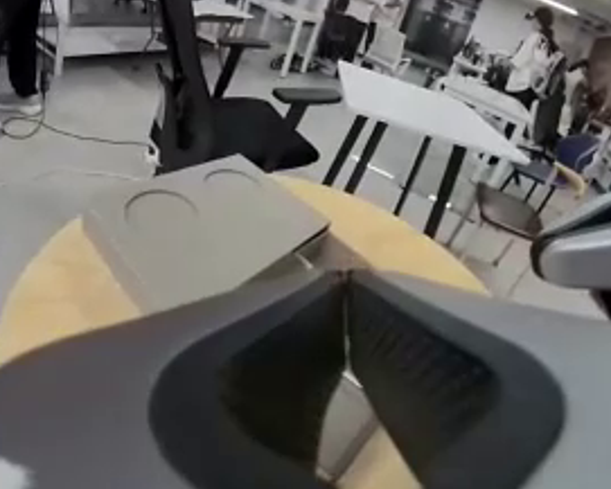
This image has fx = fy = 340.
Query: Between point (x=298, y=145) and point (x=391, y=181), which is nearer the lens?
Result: point (x=298, y=145)
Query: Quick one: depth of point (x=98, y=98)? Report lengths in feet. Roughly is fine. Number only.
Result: 6
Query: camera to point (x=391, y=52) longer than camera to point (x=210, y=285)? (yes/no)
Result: yes
